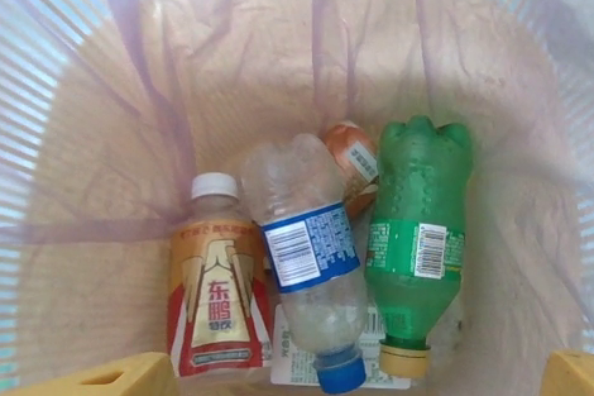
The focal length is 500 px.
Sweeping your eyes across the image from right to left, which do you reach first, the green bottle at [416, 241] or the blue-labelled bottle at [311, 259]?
The green bottle
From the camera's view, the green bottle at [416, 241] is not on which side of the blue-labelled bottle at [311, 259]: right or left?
Left
